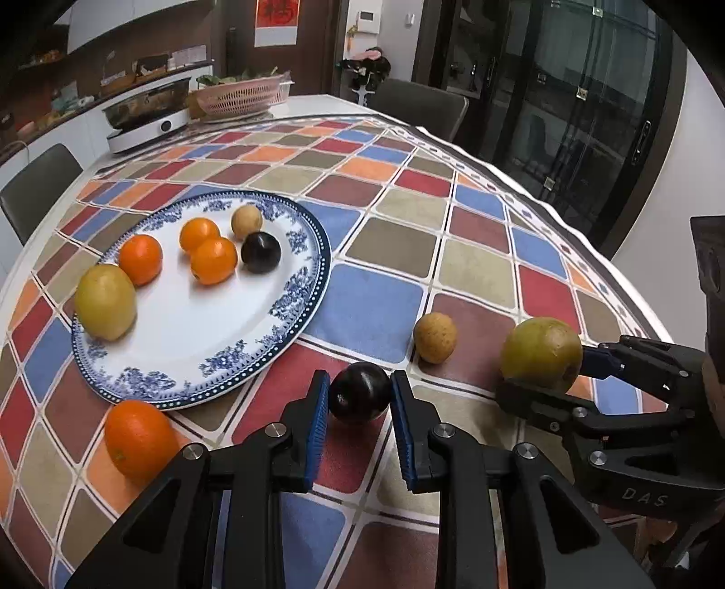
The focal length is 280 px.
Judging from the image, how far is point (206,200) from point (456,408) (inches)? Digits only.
10.9
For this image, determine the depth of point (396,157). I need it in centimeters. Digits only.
37.6
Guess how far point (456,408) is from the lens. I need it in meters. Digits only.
0.140
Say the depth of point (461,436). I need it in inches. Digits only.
2.8
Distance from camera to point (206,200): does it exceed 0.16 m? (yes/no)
yes
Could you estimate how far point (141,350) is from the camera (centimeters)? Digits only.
13.4
